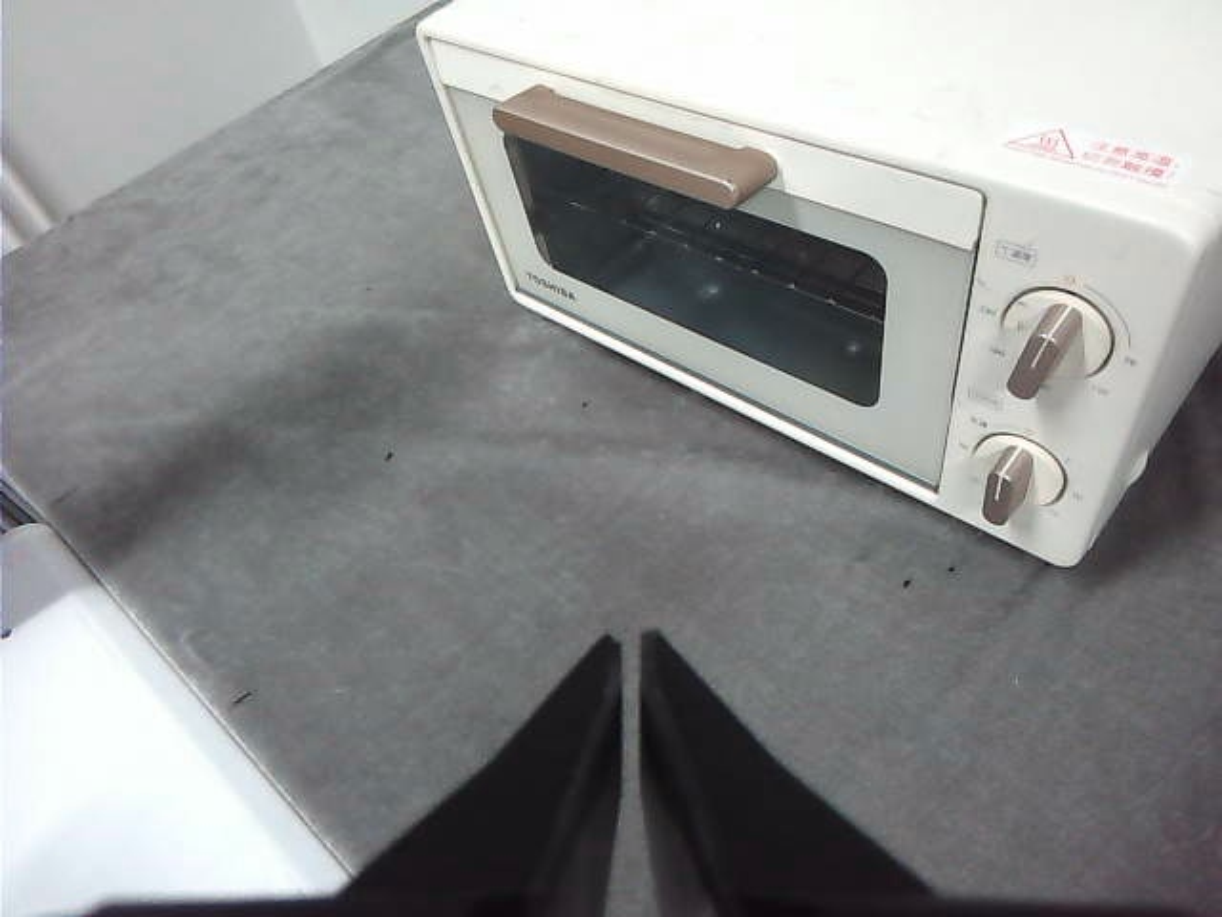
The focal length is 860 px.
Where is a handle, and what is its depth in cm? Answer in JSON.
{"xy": [715, 172], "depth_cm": 31.5}
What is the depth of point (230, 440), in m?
0.55
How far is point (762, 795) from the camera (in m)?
0.08
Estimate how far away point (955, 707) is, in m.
0.37
